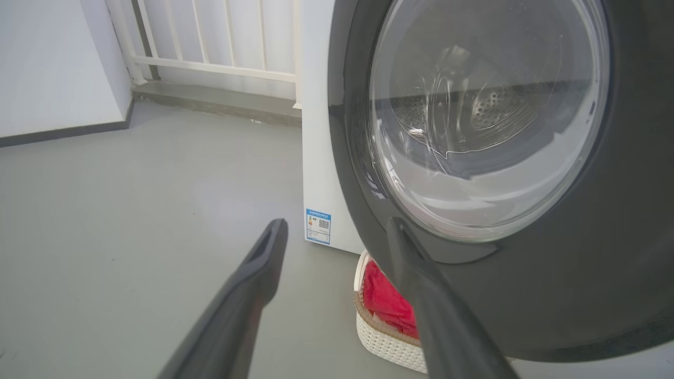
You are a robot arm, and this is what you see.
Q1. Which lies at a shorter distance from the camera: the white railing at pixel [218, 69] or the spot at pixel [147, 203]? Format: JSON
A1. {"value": "spot at pixel [147, 203]"}

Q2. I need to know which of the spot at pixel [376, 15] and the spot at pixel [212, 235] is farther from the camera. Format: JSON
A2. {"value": "spot at pixel [212, 235]"}

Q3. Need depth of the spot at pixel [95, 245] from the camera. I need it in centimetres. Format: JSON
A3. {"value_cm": 68.3}

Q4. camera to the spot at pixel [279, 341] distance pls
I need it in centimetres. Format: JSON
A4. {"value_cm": 51.1}

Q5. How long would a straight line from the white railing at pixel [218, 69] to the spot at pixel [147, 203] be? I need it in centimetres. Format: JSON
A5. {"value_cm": 93.1}

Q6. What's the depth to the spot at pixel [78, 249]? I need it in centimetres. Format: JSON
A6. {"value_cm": 66.7}

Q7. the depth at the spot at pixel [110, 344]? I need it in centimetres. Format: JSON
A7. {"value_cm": 47.7}

